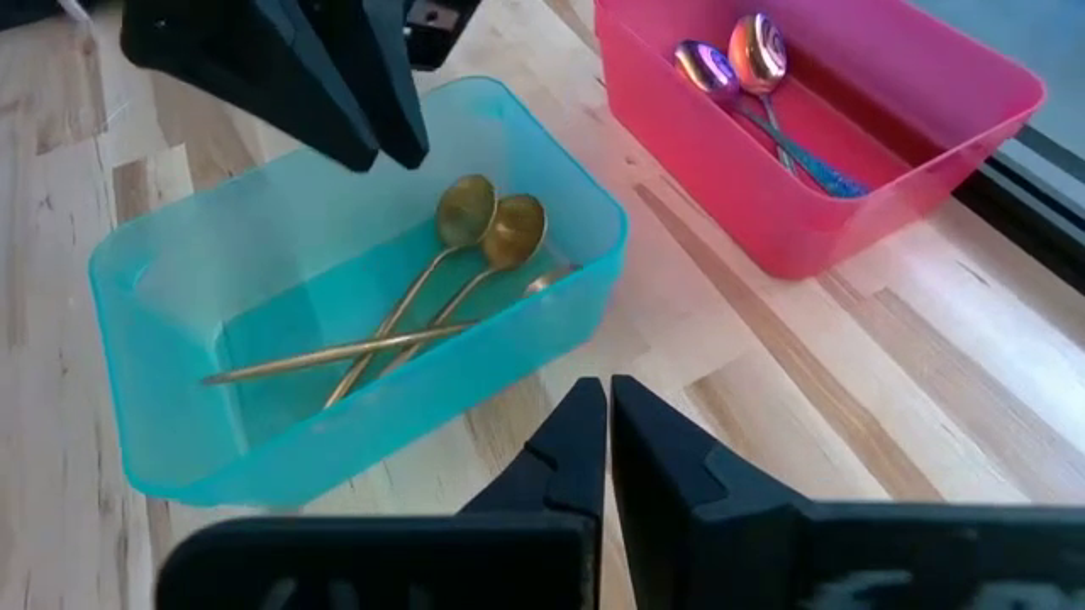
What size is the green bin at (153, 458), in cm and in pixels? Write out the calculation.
Actual size ≈ 18.5 cm
Edges: (114, 406), (607, 192)
Apparent size = sqrt((607 - 114)^2 + (406 - 192)^2) = 537 px
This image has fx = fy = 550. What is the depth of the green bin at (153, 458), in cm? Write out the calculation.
Distance = focal length * actual size / apparent size = 550 * 18.5 / 537 = 18.9 cm
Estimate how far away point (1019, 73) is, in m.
0.24
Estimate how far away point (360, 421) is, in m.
0.19
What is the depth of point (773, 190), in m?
0.23
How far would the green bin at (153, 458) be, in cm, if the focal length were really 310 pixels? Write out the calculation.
Distance = focal length * actual size / apparent size = 310 * 18.5 / 537 = 10.7 cm
